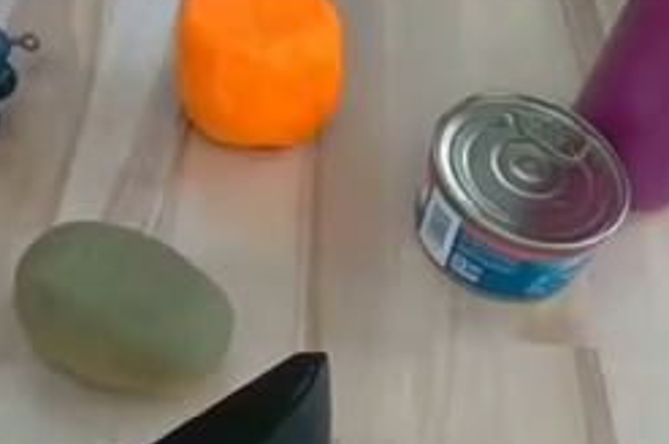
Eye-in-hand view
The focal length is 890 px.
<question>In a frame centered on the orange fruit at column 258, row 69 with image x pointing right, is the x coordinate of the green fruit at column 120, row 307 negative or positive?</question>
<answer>negative</answer>
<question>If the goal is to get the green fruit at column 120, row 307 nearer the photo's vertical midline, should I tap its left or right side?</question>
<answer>left</answer>
